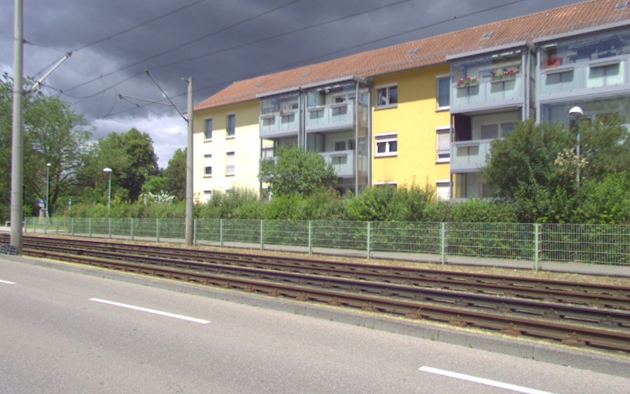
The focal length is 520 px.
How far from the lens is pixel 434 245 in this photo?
16.8 metres

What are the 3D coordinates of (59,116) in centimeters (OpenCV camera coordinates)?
(-3285, -997, 6612)

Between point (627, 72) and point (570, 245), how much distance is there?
937cm

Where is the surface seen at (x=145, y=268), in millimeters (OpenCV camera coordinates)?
(-4386, 1787, 13299)

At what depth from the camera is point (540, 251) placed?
14.6 m

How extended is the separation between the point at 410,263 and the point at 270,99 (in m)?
19.6

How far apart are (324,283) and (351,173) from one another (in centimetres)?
1705

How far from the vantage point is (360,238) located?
731 inches

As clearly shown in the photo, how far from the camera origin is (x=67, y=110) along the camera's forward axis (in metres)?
71.4

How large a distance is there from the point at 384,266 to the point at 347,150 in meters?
17.1

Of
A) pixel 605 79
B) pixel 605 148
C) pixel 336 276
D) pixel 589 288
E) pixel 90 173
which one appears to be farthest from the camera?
pixel 90 173

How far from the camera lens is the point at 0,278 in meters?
11.3

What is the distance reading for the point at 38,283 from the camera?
10.1 metres

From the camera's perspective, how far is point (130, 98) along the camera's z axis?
20.3 meters

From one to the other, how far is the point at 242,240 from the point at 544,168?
1367 centimetres

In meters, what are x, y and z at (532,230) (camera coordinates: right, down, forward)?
(6.19, 0.92, 14.78)

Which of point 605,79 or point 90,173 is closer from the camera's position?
point 605,79

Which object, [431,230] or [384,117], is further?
[384,117]

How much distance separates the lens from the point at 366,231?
18.3 meters

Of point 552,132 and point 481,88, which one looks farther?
point 481,88

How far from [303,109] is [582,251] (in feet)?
62.9

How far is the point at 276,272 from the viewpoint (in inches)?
476

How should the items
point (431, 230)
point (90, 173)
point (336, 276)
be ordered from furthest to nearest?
point (90, 173) > point (431, 230) > point (336, 276)
